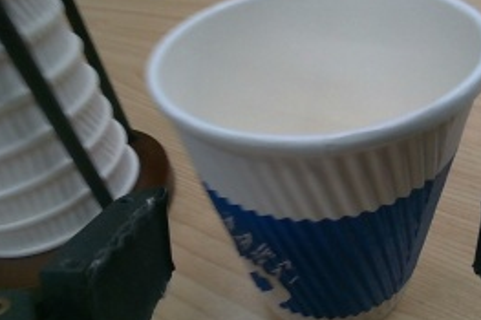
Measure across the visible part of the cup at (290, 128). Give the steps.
Real size ≈ 7.2 cm
Opposite edges: (146, 71), (442, 188)
Apparent size = √((442 - 146)² + (188 - 71)²) = 318 px
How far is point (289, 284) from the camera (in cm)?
10.6
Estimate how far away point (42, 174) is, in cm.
14.3
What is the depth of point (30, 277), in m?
0.154
